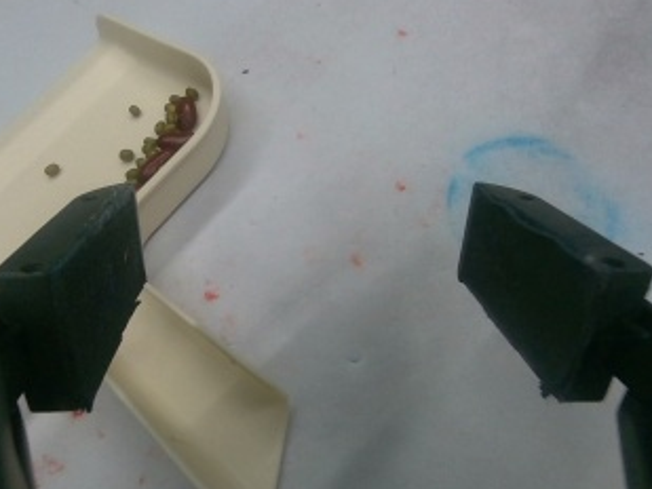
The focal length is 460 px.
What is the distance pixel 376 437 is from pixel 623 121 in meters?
0.12

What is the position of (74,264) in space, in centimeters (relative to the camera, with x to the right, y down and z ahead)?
(-4.2, 0.3, 7.2)

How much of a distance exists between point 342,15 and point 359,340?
0.14 metres

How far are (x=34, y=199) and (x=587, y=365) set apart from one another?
0.18 m

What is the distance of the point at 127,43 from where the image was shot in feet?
0.61

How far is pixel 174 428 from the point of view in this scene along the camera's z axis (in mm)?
122

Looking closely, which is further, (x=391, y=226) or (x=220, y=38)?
(x=220, y=38)

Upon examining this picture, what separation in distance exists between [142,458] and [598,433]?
0.11 m

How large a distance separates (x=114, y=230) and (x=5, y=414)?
43mm

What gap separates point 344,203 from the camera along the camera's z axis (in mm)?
149

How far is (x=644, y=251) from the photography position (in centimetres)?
13.1

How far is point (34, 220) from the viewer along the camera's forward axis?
16.2cm

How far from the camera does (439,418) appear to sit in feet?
0.38

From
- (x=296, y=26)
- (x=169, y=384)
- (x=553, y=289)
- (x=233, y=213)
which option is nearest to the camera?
(x=553, y=289)

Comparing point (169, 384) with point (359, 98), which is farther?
point (359, 98)

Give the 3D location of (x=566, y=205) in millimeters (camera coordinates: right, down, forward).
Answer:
(69, -11, 140)

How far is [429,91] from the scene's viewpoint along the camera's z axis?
166 mm

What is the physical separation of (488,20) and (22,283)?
0.594 ft

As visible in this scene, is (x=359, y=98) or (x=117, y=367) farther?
(x=359, y=98)

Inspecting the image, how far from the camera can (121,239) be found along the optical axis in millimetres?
91

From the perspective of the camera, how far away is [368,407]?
119 mm

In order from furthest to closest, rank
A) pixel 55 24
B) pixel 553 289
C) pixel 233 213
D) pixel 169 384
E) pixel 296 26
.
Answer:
pixel 55 24
pixel 296 26
pixel 233 213
pixel 169 384
pixel 553 289

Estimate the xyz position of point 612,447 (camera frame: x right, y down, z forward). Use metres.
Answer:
(0.064, 0.046, 0.110)
